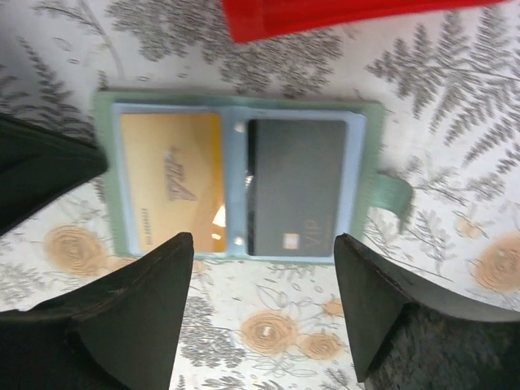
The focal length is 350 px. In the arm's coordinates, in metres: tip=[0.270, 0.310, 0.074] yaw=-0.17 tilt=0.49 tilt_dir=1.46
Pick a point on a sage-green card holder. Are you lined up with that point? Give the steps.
Sage-green card holder: pixel (248, 171)
Going straight down, the gripper lands at: (267, 190)
Gap right in the image: about -0.010 m
Gap up in the image: about 0.012 m
Image right, in the arm's axes = (cos(yaw), sin(yaw)) = (cos(-0.17), sin(-0.17)) = (0.986, -0.169)
Image up, in the arm's axes = (-sin(yaw), cos(yaw)) = (0.169, 0.986)
Move = gap right * image right + gap up * image up = -0.010 * (0.986, -0.169) + 0.012 * (0.169, 0.986) = (-0.008, 0.014) m
Goal = tip + move = (0.270, 0.310) + (-0.008, 0.014) = (0.262, 0.324) m
Length of the move = sqrt((-0.008)^2 + 0.014^2) = 0.016 m
Lined up (within 0.02 m)? 0.016 < 0.02, so yes
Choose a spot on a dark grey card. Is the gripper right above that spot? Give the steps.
Dark grey card: pixel (296, 150)
Going straight down, the gripper lands at: (267, 190)
Gap right in the image: about 0.016 m
Gap up in the image: about 0.025 m
Image right, in the arm's axes = (cos(yaw), sin(yaw)) = (cos(-0.17), sin(-0.17)) = (0.986, -0.169)
Image up, in the arm's axes = (-sin(yaw), cos(yaw)) = (0.169, 0.986)
Move = gap right * image right + gap up * image up = 0.016 * (0.986, -0.169) + 0.025 * (0.169, 0.986) = (0.020, 0.022) m
Goal = tip + move = (0.270, 0.310) + (0.020, 0.022) = (0.290, 0.332) m
Length of the move = sqrt(0.020^2 + 0.022^2) = 0.030 m
Lined up (within 0.02 m)? 0.030 >= 0.02, so no
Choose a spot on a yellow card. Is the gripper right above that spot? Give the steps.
Yellow card: pixel (171, 141)
Going straight down, the gripper lands at: (267, 190)
Gap right in the image: about -0.053 m
Gap up in the image: about 0.030 m
Image right, in the arm's axes = (cos(yaw), sin(yaw)) = (cos(-0.17), sin(-0.17)) = (0.986, -0.169)
Image up, in the arm's axes = (-sin(yaw), cos(yaw)) = (0.169, 0.986)
Move = gap right * image right + gap up * image up = -0.053 * (0.986, -0.169) + 0.030 * (0.169, 0.986) = (-0.047, 0.039) m
Goal = tip + move = (0.270, 0.310) + (-0.047, 0.039) = (0.223, 0.349) m
Length of the move = sqrt((-0.047)^2 + 0.039^2) = 0.061 m
Lined up (within 0.02 m)? 0.061 >= 0.02, so no
